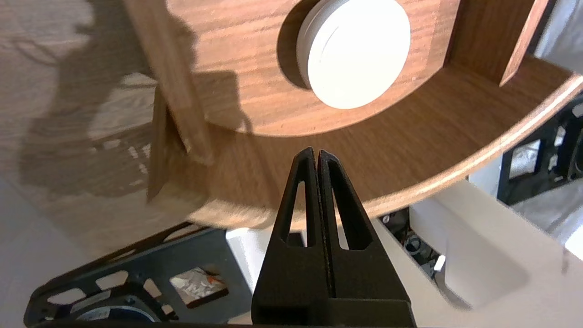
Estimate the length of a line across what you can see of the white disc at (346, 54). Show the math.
Real size: about 8.3 cm
Edges: (296, 54), (407, 54)
Size in pixels = 407 - 296 = 111 px
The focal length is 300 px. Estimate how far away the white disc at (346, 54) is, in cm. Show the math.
Depth = focal length * real size / size in pixels = 300 * 8.3 / 111 = 22.4 cm
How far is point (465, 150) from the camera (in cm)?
25.1
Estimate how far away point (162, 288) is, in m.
0.35
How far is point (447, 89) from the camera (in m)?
0.29
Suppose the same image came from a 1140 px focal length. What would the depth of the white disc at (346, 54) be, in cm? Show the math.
Depth = focal length * real size / size in pixels = 1140 * 8.3 / 111 = 85.2 cm
